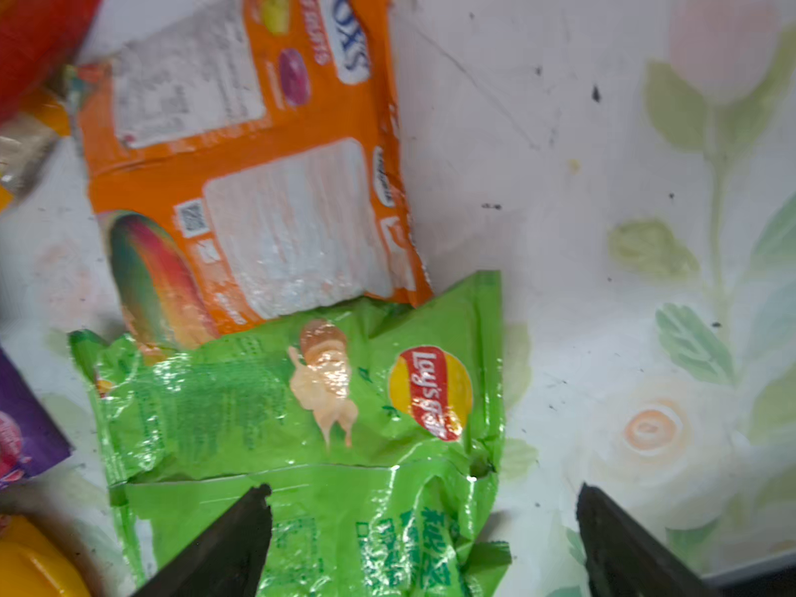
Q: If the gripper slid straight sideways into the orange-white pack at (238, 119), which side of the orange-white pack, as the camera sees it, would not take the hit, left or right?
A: left
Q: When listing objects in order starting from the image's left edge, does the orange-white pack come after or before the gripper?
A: before
